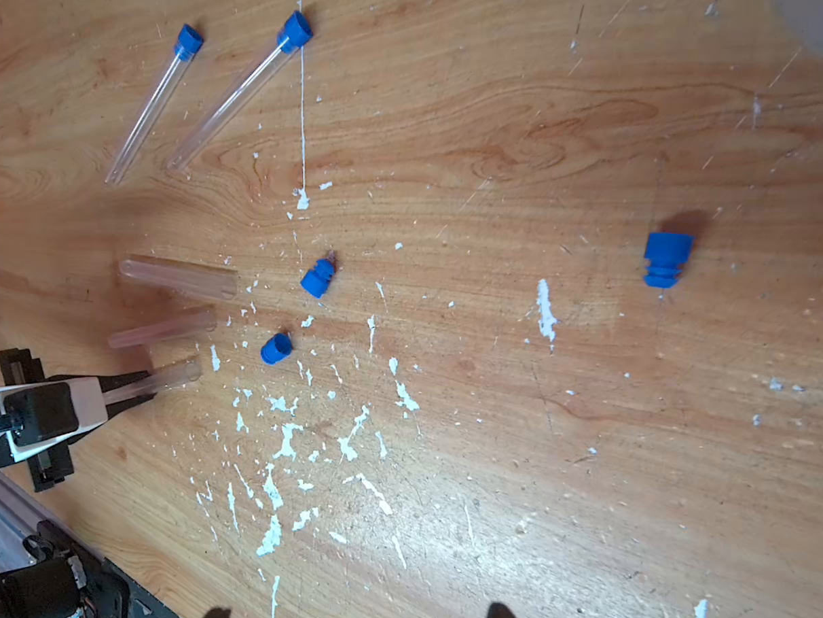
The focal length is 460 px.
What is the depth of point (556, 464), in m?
0.229
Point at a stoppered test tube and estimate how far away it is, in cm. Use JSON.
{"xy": [189, 39], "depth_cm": 35.3}
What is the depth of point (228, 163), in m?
0.353
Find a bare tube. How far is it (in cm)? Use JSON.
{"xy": [189, 322], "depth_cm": 38.0}
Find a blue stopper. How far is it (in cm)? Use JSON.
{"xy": [669, 246], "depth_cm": 18.7}
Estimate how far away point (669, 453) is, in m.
0.201
